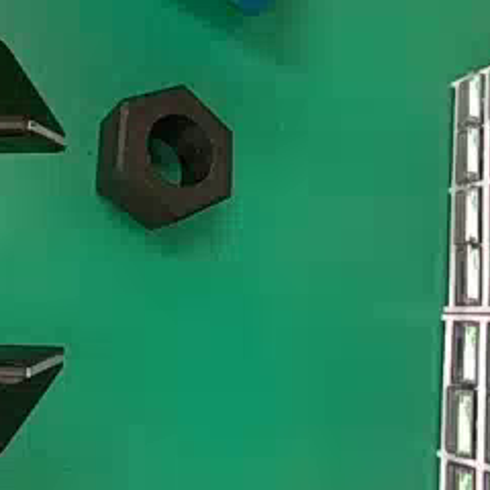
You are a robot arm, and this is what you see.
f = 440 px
The width across the nut works out to 9.2 centimetres.
